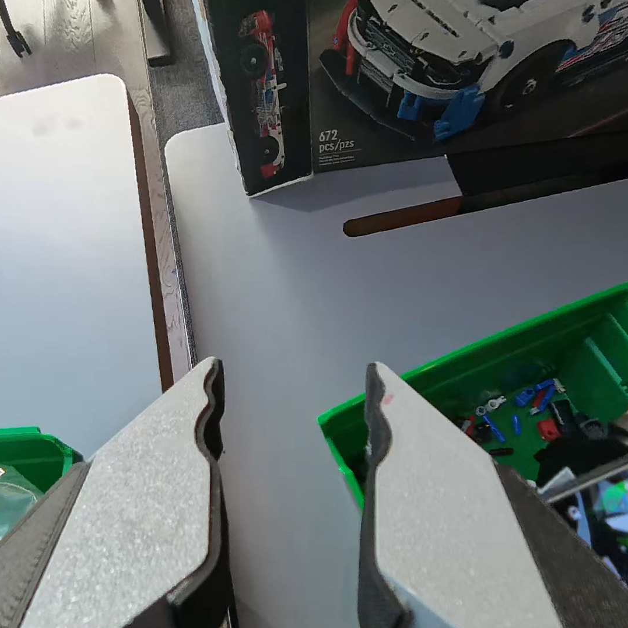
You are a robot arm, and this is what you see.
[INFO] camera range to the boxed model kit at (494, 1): 39.7 centimetres.
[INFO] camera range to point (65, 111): 44.9 centimetres.
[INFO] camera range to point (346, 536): 31.2 centimetres.
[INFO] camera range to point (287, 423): 36.1 centimetres.
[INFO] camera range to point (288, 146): 45.9 centimetres.
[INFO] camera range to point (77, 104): 45.4 centimetres.
